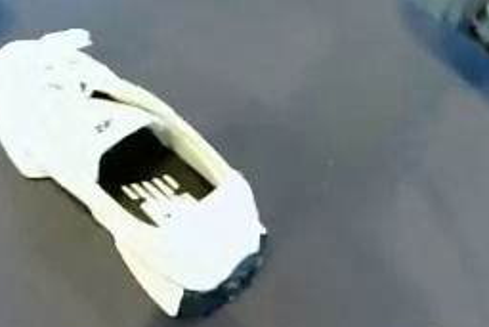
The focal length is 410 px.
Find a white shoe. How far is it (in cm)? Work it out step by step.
Position in the image: (77, 125)
Edges: (85, 205), (175, 112)
Apparent size = sqrt((175 - 85)^2 + (205 - 112)^2) = 129 px
Actual size: about 7.5 cm
Depth = focal length * actual size / apparent size = 410 * 7.5 / 129 = 23.8 cm
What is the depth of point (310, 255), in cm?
29.5
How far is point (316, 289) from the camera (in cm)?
28.5
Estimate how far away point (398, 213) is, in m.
0.312
